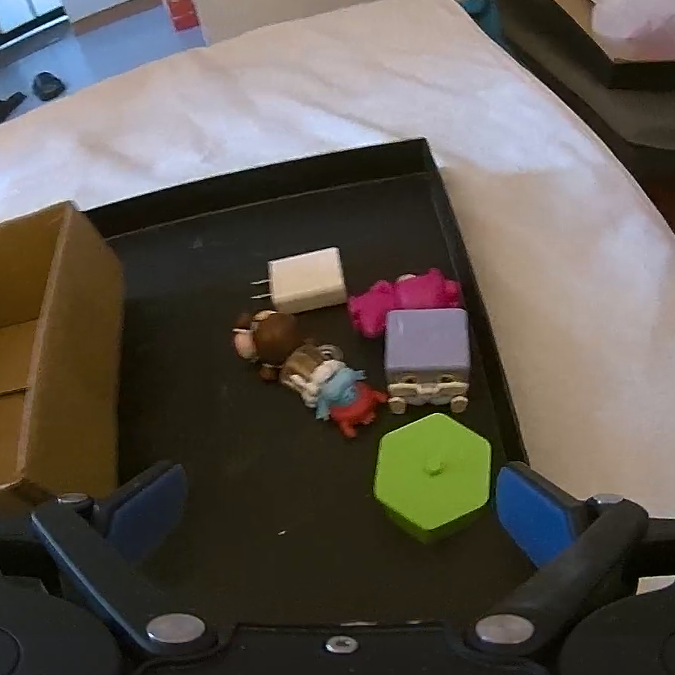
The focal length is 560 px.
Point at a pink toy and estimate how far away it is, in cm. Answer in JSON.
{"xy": [428, 289], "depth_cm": 33.0}
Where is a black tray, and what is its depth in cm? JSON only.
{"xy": [282, 537], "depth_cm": 28.6}
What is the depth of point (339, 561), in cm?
27.3
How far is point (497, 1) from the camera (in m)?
0.670
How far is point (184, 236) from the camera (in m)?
0.440
